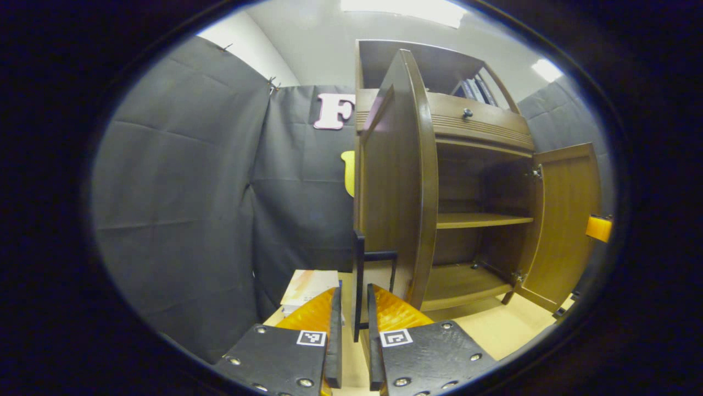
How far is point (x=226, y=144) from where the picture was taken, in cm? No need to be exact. Estimated at 69 cm.
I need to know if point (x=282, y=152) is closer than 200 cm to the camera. yes
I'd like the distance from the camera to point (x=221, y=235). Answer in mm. 647 mm or so.
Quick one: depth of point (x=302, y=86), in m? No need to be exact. Its depth is about 1.07 m.
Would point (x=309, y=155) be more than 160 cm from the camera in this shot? no
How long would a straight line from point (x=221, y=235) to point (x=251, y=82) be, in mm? It comes to 1080 mm.
